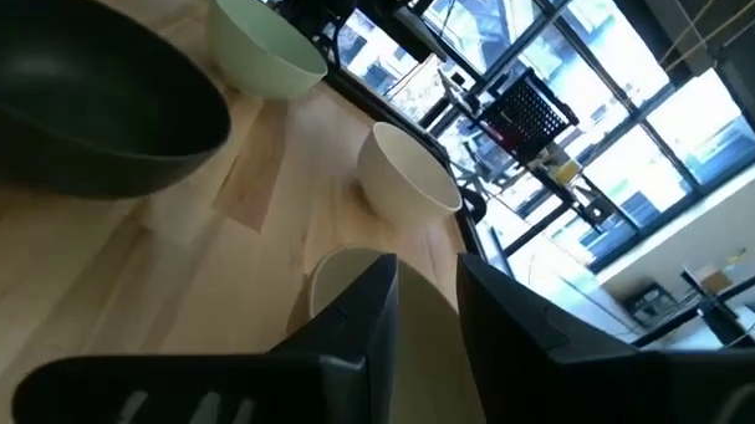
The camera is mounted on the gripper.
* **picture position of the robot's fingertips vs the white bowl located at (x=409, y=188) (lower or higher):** lower
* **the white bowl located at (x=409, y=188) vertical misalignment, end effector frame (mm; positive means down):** 90
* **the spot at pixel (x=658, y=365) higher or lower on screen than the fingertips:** lower
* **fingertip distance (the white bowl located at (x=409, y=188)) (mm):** 342
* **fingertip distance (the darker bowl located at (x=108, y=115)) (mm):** 297
